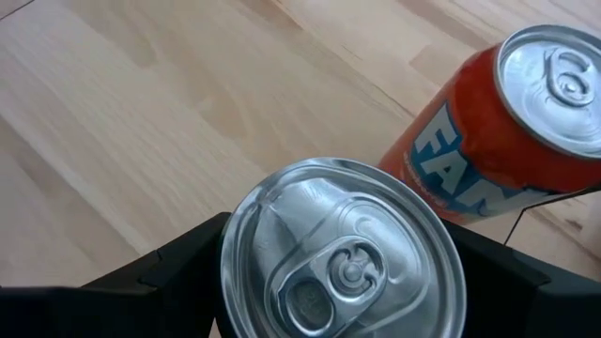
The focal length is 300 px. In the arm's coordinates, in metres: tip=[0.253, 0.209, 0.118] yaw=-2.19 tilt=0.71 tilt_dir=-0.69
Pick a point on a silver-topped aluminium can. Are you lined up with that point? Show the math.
Silver-topped aluminium can: at (343, 253)
Where the gripper would land if it went straight down: (328, 222)
Offset right in the picture ≈ -0.003 m
Offset up in the picture ≈ -0.015 m
Picture right, in the arm's axes = (cos(yaw), sin(yaw)) = (cos(-2.19), sin(-2.19)) = (-0.580, -0.814)
Picture up, in the arm's axes = (-sin(yaw), cos(yaw)) = (0.814, -0.580)
Move = offset right · picture right + offset up · picture up = -0.003 · (-0.580, -0.814) + (-0.015) · (0.814, -0.580) = (-0.010, 0.011) m
Target = tip + move = (0.253, 0.209) + (-0.010, 0.011) = (0.243, 0.220) m
Length of the move = √((-0.010)² + 0.011²) = 0.015 m
Lined up (within 0.02 m)? 0.015 < 0.02, so yes
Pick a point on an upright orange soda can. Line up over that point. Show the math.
Upright orange soda can: at (488, 141)
Where the gripper would land if it went straight down: (328, 222)
Offset right in the picture ≈ 0.054 m
Offset up in the picture ≈ 0.025 m
Picture right, in the arm's axes = (cos(yaw), sin(yaw)) = (cos(-2.19), sin(-2.19)) = (-0.580, -0.814)
Picture up, in the arm's axes = (-sin(yaw), cos(yaw)) = (0.814, -0.580)
Move = offset right · picture right + offset up · picture up = 0.054 · (-0.580, -0.814) + 0.025 · (0.814, -0.580) = (-0.011, -0.058) m
Target = tip + move = (0.253, 0.209) + (-0.011, -0.058) = (0.242, 0.151) m
Length of the move = √((-0.011)² + (-0.058)²) = 0.059 m
Lined up before moving (within 0.02 m)? 0.059 ≥ 0.02, so no
